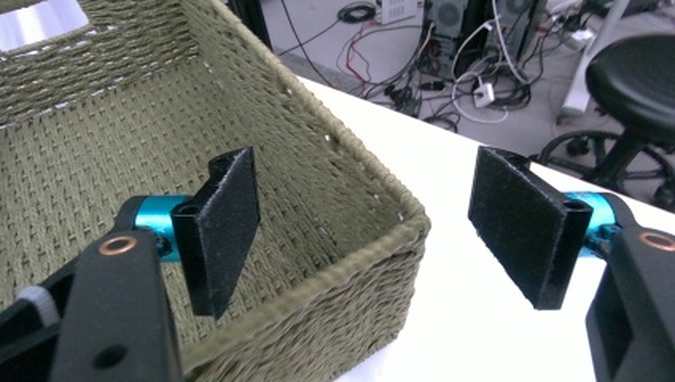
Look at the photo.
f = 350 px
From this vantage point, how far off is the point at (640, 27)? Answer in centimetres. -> Maybe 148.7 centimetres.
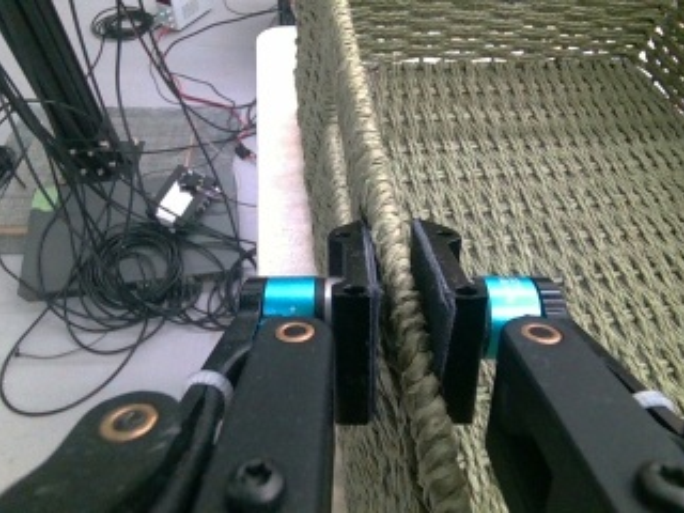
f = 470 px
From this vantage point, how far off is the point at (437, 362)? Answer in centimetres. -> Maybe 8.3 centimetres.
